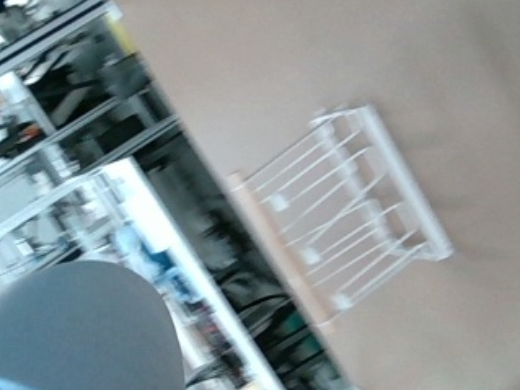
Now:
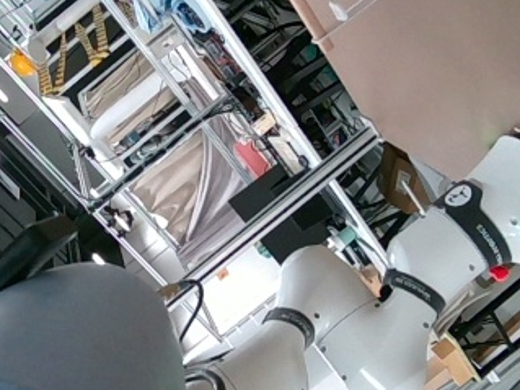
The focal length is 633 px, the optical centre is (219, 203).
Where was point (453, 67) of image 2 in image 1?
[435, 346]
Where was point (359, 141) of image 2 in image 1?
out of view
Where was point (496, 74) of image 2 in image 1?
[472, 354]
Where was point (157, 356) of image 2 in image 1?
on the gripper
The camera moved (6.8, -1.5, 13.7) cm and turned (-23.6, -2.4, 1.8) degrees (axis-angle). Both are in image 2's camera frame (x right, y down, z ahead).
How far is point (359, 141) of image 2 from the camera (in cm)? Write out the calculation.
Match in image 1: out of view, so can't triangulate
Depth ≈ 163.9 cm
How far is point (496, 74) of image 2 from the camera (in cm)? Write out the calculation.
Match in image 1: (472, 354)
Lens distortion: small
With the camera's turn undone = (472, 354) rotated by (23.6, 2.4, -1.8) degrees = (502, 81)
Parallax in y = 81 - 74 = 7 px, too small to triangulate
Depth ≈ 78.8 cm
